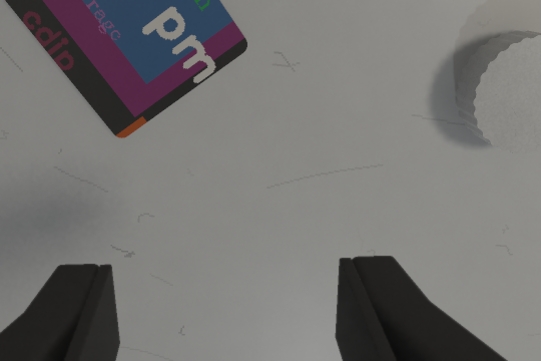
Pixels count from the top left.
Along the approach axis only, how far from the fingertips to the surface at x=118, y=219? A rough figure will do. Approx. 85 millimeters
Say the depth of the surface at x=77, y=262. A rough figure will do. Approx. 213 millimeters
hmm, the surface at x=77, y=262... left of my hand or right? Left
